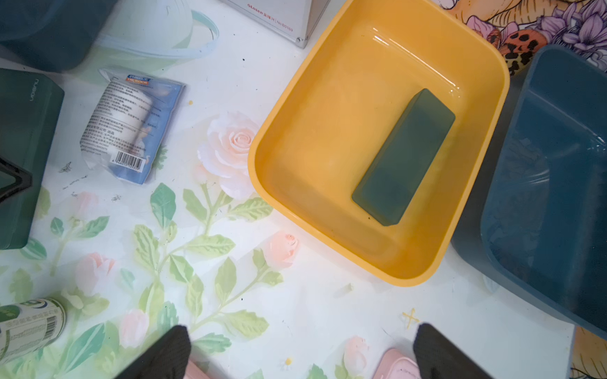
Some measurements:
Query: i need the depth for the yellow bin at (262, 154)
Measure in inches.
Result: about 11.0 in
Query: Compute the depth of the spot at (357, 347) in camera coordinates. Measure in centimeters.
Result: about 29.7 cm
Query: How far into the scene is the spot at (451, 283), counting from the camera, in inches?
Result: about 13.1 in
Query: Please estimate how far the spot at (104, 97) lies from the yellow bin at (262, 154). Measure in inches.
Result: about 7.7 in
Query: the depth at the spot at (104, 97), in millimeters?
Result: about 277 mm
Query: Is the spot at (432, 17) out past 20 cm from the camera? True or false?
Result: true
